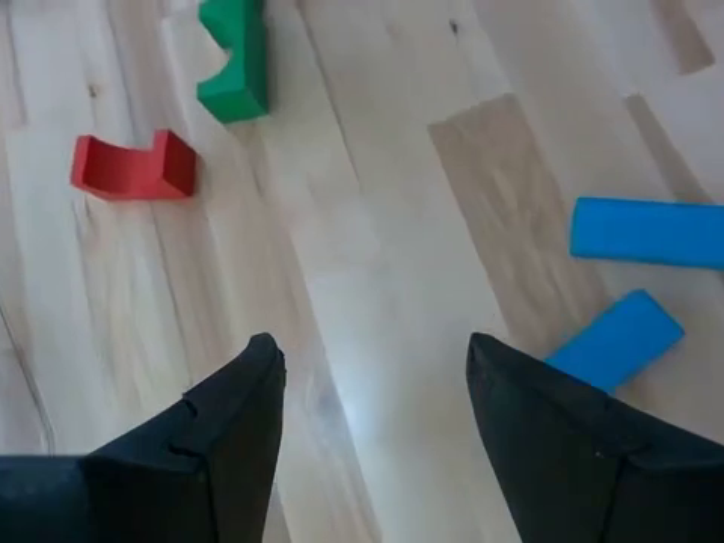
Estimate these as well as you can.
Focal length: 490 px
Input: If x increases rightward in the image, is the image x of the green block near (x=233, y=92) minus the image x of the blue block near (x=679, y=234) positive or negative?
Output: Negative.
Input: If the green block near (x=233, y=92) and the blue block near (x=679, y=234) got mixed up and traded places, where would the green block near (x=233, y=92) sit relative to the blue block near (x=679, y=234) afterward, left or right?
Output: Right.
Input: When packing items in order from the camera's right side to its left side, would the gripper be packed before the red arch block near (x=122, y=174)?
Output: Yes.
